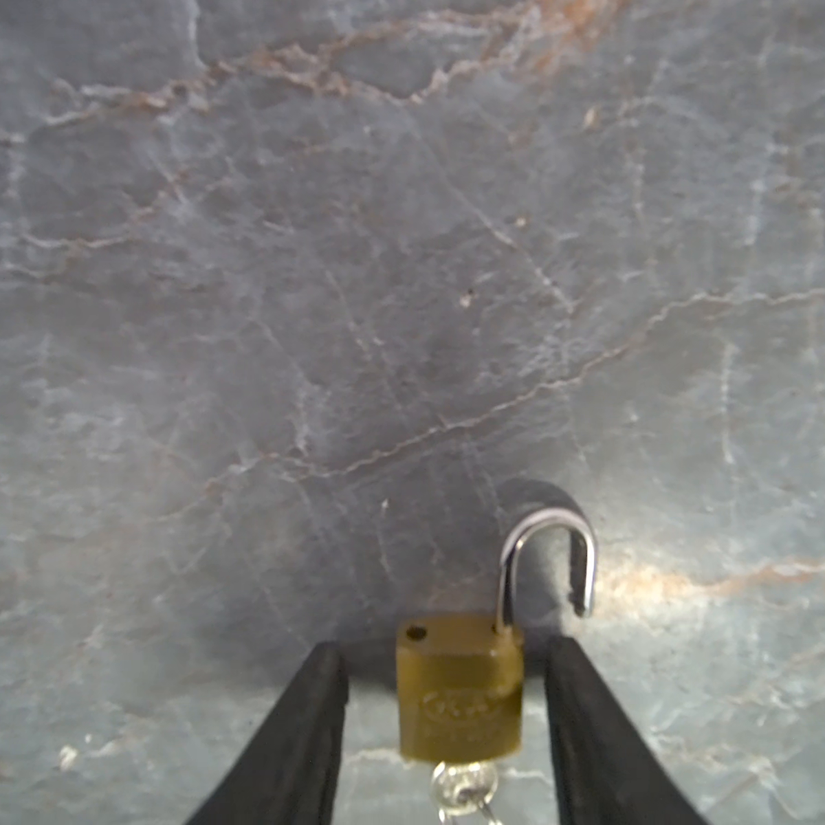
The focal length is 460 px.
Find the brass padlock. Give the pixel, then the depth in inches. -> 460,696, 3.5 inches
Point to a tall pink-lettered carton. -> I don't see a tall pink-lettered carton.
